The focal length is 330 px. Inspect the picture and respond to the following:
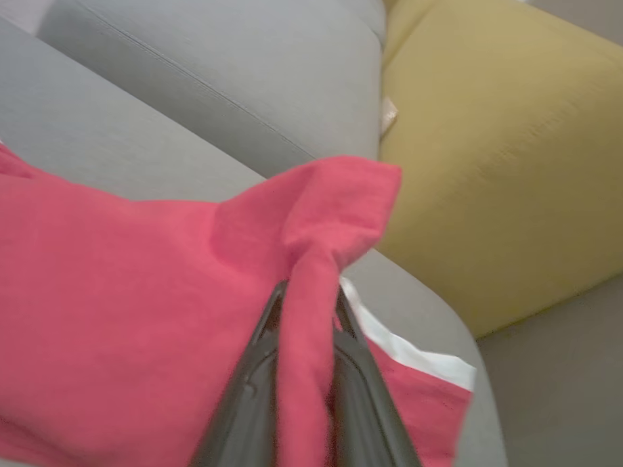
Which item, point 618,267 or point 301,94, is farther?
point 301,94

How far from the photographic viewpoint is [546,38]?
503 millimetres

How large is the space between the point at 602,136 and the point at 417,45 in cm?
92.0

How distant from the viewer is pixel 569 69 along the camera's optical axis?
1.352 ft

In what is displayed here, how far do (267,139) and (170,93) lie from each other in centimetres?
14.6

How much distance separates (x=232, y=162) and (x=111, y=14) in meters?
0.31

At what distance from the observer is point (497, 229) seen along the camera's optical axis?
18.16 inches

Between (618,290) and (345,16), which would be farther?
(345,16)

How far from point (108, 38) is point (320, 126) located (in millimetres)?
322

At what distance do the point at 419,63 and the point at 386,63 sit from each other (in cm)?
49.1

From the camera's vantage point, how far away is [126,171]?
0.840 feet

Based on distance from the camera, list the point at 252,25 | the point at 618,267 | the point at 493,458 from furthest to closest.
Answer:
the point at 252,25
the point at 618,267
the point at 493,458

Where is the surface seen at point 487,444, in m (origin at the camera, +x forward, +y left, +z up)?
(0.300, -0.168, -0.200)

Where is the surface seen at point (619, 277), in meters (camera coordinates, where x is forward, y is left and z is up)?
(0.491, -0.460, -0.066)

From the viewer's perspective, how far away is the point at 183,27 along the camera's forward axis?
20.28 inches

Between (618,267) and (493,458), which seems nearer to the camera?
(493,458)

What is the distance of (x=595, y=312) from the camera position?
1.626 ft

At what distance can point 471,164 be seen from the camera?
456mm

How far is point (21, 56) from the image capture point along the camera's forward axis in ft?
0.93

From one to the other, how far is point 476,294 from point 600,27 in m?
0.86

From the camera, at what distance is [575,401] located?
448 millimetres

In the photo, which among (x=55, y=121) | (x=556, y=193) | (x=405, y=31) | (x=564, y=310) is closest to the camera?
(x=55, y=121)

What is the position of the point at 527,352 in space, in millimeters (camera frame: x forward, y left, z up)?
(548, -364, -201)
